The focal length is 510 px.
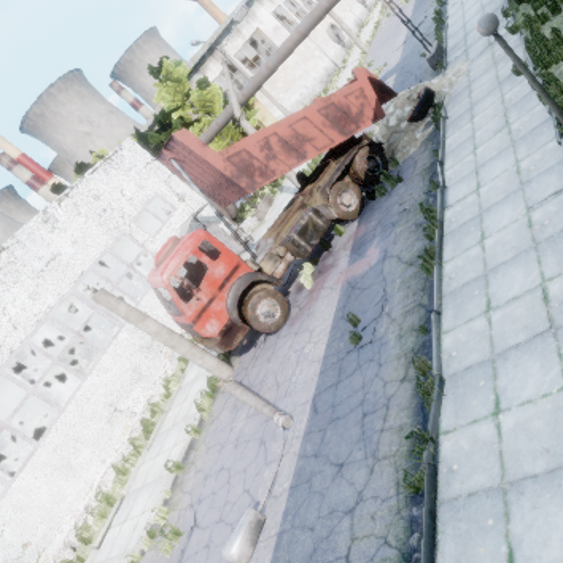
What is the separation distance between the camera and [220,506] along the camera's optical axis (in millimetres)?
11343

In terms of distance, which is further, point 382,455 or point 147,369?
point 147,369

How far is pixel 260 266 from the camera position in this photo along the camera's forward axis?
15.0 m

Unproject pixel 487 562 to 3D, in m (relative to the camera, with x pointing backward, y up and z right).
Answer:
(-5.69, -3.07, 2.29)

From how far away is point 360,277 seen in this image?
43.1 ft

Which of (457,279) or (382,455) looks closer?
(382,455)

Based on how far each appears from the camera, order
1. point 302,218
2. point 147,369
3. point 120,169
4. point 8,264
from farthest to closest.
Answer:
point 120,169, point 147,369, point 8,264, point 302,218

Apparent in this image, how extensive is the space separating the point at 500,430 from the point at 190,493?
8.65m

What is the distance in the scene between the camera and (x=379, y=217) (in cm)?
1480

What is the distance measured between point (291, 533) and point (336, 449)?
1501 millimetres

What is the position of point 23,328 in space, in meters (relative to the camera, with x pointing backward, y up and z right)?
(-18.70, -1.52, -8.86)

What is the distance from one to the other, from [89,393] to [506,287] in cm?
1558

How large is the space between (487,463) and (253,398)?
711 cm

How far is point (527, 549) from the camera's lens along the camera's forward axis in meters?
5.40

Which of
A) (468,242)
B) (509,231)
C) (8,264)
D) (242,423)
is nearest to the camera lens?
(509,231)

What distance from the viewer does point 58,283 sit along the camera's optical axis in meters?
20.2

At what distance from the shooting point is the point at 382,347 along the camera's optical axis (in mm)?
10152

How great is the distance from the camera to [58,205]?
21800 millimetres

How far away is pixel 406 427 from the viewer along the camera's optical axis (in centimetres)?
813

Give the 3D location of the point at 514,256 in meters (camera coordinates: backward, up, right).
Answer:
(-8.57, 0.45, 4.09)

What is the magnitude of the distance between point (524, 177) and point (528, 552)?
713cm

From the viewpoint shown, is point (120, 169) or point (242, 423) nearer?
point (242, 423)

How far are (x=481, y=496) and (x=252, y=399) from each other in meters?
7.22
